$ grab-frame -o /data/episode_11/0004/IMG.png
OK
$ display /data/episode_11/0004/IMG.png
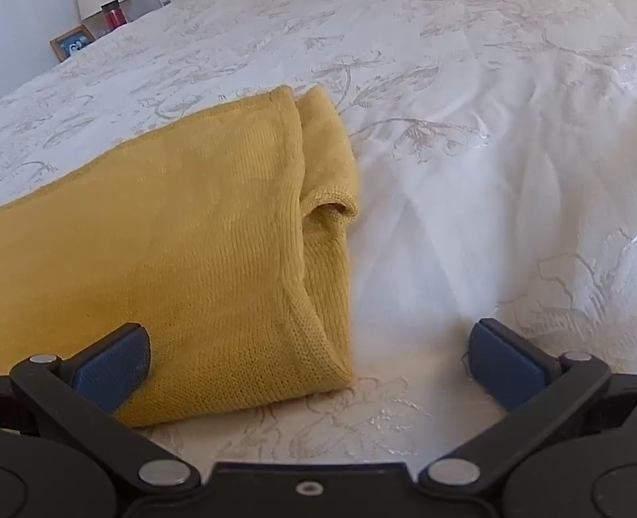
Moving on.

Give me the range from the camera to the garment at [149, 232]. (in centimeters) 20.5 centimeters
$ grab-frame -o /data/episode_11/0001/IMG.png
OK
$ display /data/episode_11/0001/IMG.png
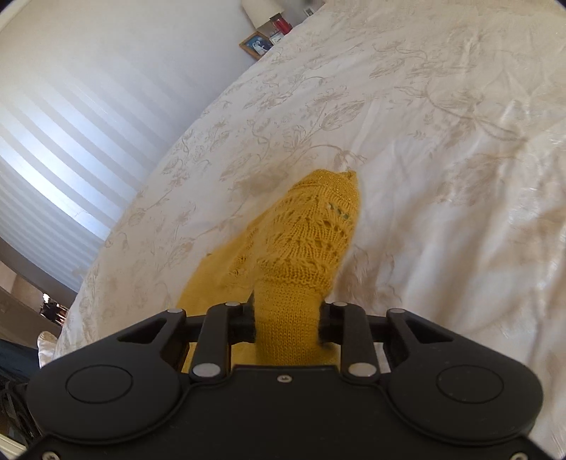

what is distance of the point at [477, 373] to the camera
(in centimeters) 4.8 centimeters
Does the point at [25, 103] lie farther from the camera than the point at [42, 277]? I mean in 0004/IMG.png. yep
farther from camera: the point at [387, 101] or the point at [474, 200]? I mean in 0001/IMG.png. the point at [387, 101]
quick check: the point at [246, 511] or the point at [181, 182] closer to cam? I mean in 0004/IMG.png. the point at [246, 511]
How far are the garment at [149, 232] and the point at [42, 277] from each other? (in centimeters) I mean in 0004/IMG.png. 6.1 centimeters
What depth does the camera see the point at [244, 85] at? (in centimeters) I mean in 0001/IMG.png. 61.5 centimeters
